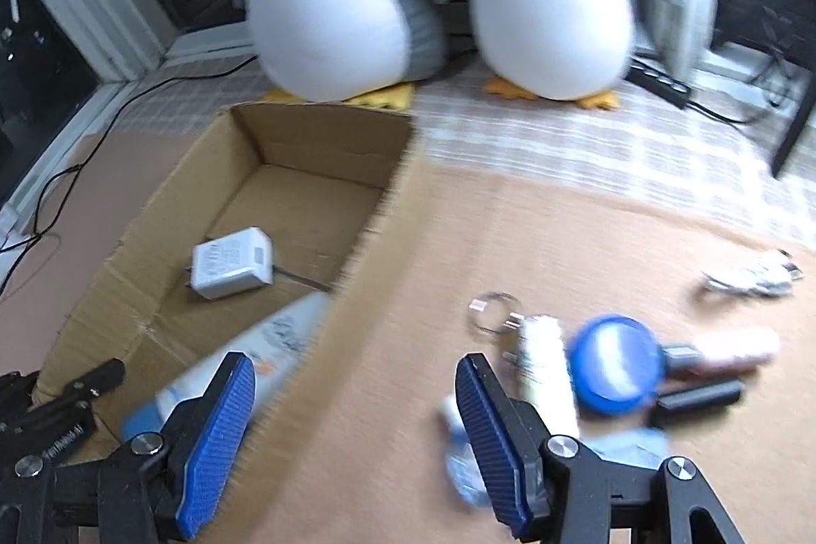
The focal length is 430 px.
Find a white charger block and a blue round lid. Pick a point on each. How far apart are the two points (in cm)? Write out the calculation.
White charger block: pixel (230, 265), depth ≈ 26.0 cm
Blue round lid: pixel (614, 352), depth ≈ 17.5 cm
Offset across the image ≈ 20.7 cm
Depth offset = 26.0 − 17.5 = 8.5 cm
Distance = √(offset across the image² + depth offset²) = √(20.7² + 8.5²) = 22.4 cm
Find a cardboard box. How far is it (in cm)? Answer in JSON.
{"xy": [334, 181], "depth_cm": 30.4}
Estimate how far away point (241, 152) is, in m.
0.325
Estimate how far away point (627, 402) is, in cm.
16.0
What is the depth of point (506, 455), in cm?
7.3
